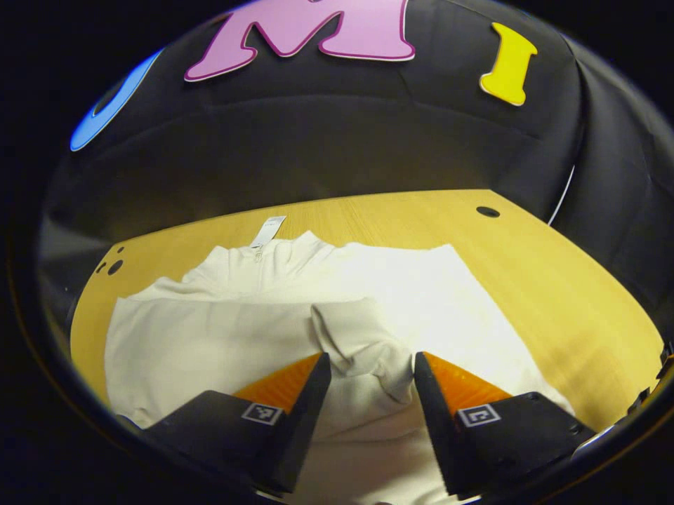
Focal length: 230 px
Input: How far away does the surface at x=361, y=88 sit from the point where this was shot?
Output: around 27.5 cm
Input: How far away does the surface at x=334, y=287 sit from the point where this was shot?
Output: around 24.2 cm
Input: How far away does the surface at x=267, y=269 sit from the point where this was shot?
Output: around 28.1 cm
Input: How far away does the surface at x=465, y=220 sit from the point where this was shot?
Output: around 35.7 cm
